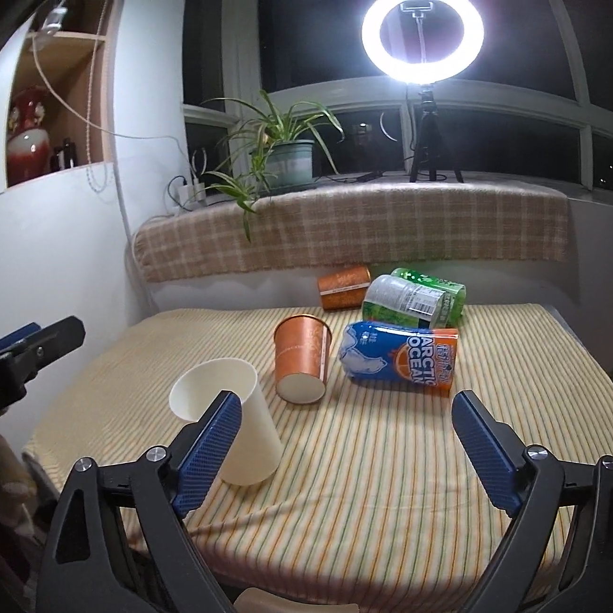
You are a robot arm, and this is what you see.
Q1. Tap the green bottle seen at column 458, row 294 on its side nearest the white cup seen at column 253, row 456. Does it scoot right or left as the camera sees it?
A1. Right

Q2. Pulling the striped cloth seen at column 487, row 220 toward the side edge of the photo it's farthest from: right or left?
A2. Left

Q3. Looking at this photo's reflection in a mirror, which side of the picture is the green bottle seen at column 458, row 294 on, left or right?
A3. Left

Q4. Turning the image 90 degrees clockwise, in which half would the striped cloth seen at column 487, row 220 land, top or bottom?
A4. Bottom

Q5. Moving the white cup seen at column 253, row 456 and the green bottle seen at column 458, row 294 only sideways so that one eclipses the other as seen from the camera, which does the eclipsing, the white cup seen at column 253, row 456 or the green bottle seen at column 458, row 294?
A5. The white cup

